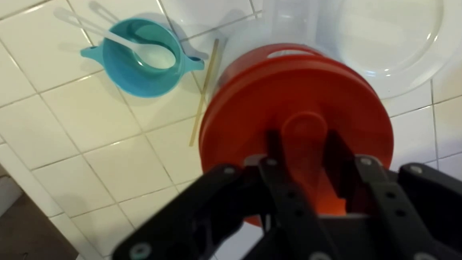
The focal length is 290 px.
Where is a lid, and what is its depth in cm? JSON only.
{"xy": [298, 94], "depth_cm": 15.7}
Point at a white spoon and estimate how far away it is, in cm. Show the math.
Position in the image: (158, 56)
Opposite edges: (56, 17), (174, 63)
Apparent size = sqrt((174 - 56)^2 + (63 - 17)^2) = 127 px
Actual size ≈ 16.3 cm
Depth = focal length * actual size / apparent size = 290 * 16.3 / 127 = 37.2 cm
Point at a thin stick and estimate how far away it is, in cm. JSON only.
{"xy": [216, 41], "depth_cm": 40.8}
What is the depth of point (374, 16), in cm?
39.6
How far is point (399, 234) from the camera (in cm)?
7.7
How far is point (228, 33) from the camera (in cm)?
40.4
